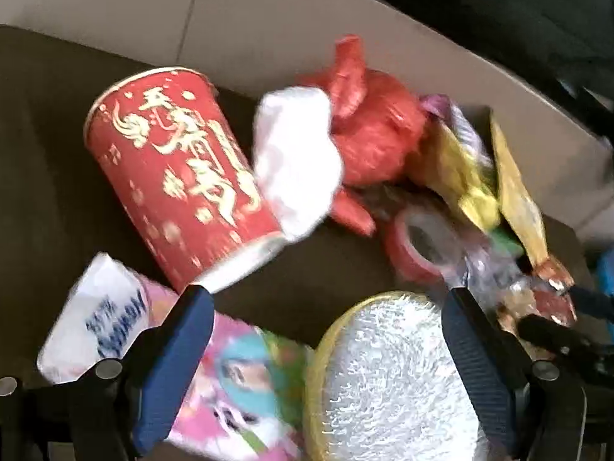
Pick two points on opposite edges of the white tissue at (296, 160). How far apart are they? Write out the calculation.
True size: about 7.0 cm
Endpoints: (283, 90), (310, 232)
Size in the image = sqrt((310 - 283)^2 + (232 - 90)^2) = 145 px
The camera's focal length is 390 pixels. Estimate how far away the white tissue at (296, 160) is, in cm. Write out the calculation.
Distance = focal length * true size / size in the image = 390 * 7.0 / 145 = 18.8 cm
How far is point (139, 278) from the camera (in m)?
0.129
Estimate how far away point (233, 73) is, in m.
0.259
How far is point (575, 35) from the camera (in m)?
0.211
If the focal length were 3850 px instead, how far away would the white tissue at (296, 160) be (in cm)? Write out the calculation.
Distance = focal length * true size / size in the image = 3850 * 7.0 / 145 = 185.9 cm
